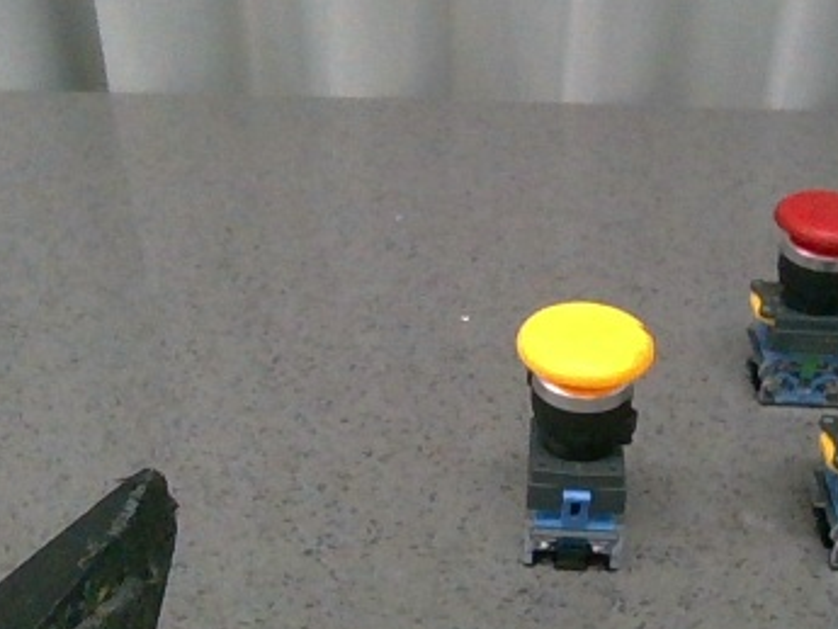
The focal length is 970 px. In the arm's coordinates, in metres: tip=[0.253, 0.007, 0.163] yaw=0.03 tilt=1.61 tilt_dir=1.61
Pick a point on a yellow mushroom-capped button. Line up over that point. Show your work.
Yellow mushroom-capped button: pixel (581, 346)
Going straight down, the gripper lands: below the picture
Error right in the picture ≈ 0.023 m
Error up in the picture ≈ 0.154 m
Picture right, in the arm's axes = (cos(yaw), sin(yaw)) = (cos(0.03), sin(0.03)) = (1.000, 0.030)
Picture up, in the arm's axes = (-sin(yaw), cos(yaw)) = (-0.030, 1.000)
Move = error right × picture right + error up × picture up = 0.023 × (1.000, 0.030) + 0.154 × (-0.030, 1.000) = (0.018, 0.155) m
Target = tip + move = (0.253, 0.007) + (0.018, 0.155) = (0.271, 0.162) m
Distance to move = √(0.018² + 0.155²) = 0.156 m
Lined up before moving (within 0.02 m)? 0.156 ≥ 0.02, so no
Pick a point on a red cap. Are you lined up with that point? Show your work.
Red cap: pixel (829, 224)
Going straight down, the gripper lands: below the picture
Error right in the picture ≈ 0.117 m
Error up in the picture ≈ 0.231 m
Picture right, in the arm's axes = (cos(yaw), sin(yaw)) = (cos(0.03), sin(0.03)) = (1.000, 0.030)
Picture up, in the arm's axes = (-sin(yaw), cos(yaw)) = (-0.030, 1.000)
Move = error right × picture right + error up × picture up = 0.117 × (1.000, 0.030) + 0.231 × (-0.030, 1.000) = (0.110, 0.235) m
Target = tip + move = (0.253, 0.007) + (0.110, 0.235) = (0.363, 0.242) m
Distance to move = √(0.110² + 0.235²) = 0.259 m
Lined up (within 0.02 m)? 0.259 ≥ 0.02, so no
